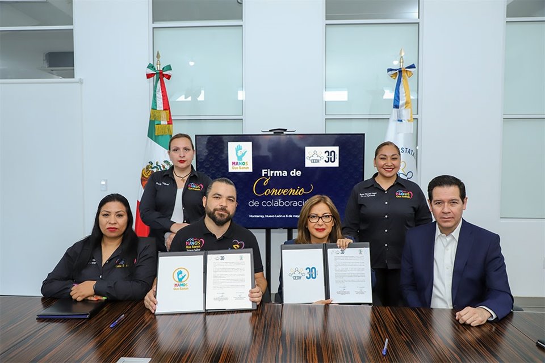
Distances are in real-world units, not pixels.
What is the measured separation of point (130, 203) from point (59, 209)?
87 centimetres

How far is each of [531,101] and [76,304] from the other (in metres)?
4.91

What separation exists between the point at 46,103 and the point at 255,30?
2637 millimetres

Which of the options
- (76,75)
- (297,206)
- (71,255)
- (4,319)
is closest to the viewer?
(4,319)

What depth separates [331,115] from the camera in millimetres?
4488

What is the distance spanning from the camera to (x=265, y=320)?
5.34ft

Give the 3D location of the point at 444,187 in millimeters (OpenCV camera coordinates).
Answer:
(899, 31, 1998)

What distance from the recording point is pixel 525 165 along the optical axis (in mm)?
4449

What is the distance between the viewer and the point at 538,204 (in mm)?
4465

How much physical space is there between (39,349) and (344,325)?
1.15 metres

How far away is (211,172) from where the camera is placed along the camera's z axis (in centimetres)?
390

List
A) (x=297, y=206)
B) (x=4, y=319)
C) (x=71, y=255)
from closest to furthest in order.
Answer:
(x=4, y=319) → (x=71, y=255) → (x=297, y=206)

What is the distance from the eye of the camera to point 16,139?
459cm

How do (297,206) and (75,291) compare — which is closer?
(75,291)

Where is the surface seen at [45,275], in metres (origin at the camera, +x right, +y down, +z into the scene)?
(-2.75, 1.15, 4.65)

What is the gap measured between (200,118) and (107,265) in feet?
9.08

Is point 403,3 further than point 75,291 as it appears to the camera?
Yes

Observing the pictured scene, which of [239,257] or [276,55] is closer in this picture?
[239,257]

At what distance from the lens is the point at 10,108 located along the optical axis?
4.61 meters

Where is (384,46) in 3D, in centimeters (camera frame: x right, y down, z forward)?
(132, -158, 449)

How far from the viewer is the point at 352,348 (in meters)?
1.36

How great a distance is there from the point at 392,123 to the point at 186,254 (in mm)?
2974

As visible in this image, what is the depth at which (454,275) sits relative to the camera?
1970 millimetres
